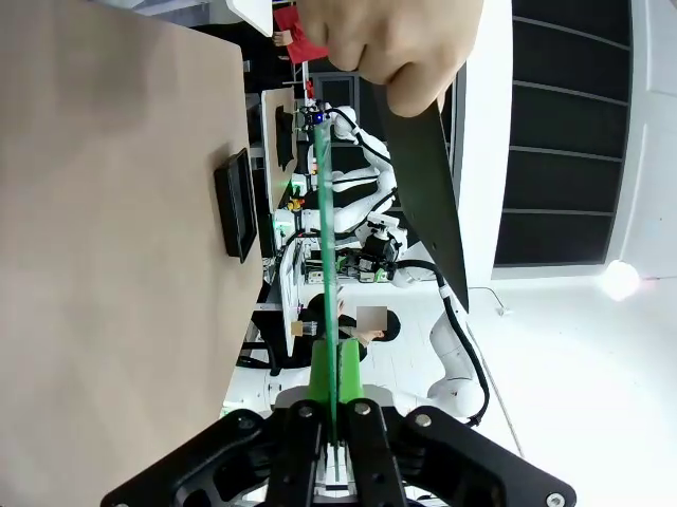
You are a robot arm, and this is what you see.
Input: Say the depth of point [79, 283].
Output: 256 millimeters
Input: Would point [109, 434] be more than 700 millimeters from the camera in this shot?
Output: No
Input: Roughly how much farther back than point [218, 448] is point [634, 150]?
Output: 4073 millimeters
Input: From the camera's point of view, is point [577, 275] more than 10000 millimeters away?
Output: No
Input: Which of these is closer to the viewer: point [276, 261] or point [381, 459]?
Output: Point [381, 459]
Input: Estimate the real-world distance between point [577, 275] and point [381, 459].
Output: 6315 millimeters
